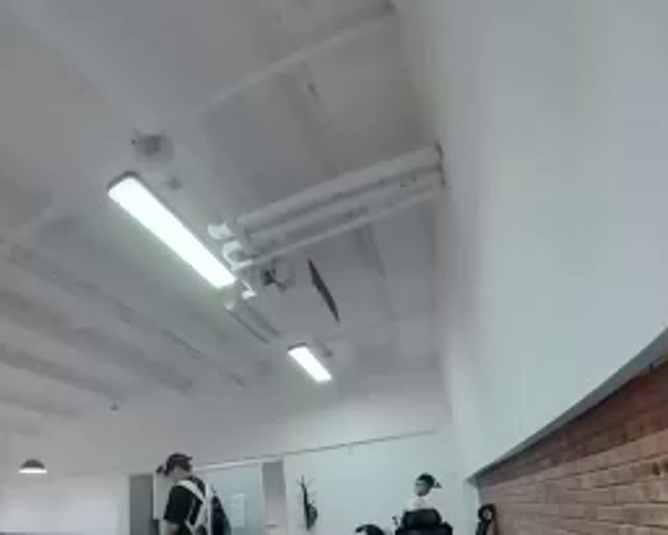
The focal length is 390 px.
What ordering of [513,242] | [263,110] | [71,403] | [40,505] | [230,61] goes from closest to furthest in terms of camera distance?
[513,242] < [230,61] < [263,110] < [40,505] < [71,403]

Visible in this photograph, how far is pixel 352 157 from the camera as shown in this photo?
9.019ft

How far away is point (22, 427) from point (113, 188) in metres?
5.701

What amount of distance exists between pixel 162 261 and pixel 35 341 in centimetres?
236.8

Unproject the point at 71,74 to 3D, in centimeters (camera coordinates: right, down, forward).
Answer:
(-128.5, -118.4, 191.8)

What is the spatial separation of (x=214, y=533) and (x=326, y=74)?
3112mm

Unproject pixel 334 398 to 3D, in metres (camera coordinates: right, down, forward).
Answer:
(0.068, 1.867, 5.752)

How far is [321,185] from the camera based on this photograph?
2.321m

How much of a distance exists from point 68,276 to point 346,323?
2.921m

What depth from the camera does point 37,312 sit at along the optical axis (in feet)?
11.926

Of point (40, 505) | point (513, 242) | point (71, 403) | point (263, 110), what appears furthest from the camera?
point (71, 403)

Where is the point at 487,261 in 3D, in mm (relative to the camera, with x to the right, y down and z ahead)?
(726, -54, 2045)

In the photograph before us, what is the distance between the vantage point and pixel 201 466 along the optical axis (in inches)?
209.35

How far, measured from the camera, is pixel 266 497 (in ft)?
16.679

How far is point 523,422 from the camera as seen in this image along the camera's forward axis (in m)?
1.854

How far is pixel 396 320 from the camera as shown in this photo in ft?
15.603

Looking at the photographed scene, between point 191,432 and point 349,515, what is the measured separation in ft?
9.248

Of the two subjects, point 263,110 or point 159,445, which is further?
point 159,445

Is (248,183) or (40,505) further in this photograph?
(40,505)

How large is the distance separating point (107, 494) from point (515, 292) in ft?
18.939

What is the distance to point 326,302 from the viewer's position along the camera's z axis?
345.9cm

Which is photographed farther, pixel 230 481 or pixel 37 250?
pixel 230 481

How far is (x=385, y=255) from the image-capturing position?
3681mm
